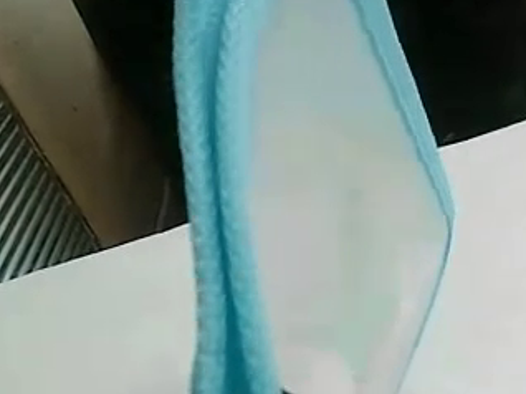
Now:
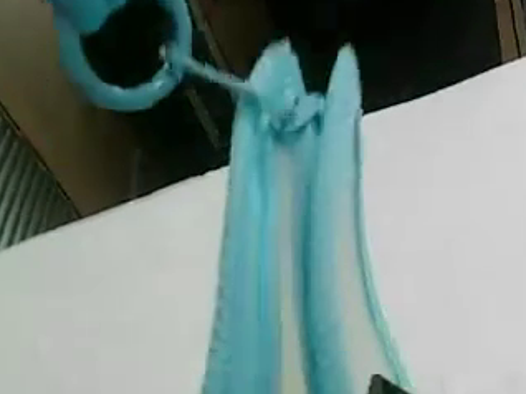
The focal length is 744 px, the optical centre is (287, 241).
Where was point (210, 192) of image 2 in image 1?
hidden
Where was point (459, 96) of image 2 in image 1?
[503, 139]
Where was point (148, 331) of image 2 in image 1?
[151, 376]
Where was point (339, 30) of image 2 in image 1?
hidden
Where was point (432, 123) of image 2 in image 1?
[473, 166]
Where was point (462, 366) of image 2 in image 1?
out of view
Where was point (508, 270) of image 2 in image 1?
out of view
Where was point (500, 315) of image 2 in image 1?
out of view
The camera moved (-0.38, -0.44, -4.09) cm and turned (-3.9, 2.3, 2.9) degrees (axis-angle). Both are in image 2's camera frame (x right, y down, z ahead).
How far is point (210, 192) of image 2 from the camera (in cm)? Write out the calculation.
Match in image 1: hidden, so can't triangulate
Depth: about 57.0 cm
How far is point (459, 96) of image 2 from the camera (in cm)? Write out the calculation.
Match in image 1: (503, 139)
Lens distortion: small
With the camera's turn undone = (503, 139) rotated by (3.9, -2.3, -2.9) degrees = (467, 78)
Disparity in y = 78 - 96 = -18 px
Pixels from centre = 78 - 241 = -163 px
Depth = (focal length * move down - pixels from centre * move ahead) / disparity = (744 * (-0.44) - (-163) * (-4.09)) / (-18) = (-327.36 - 666.67) / (-18) = -994.03 / (-18) = 55.2 cm
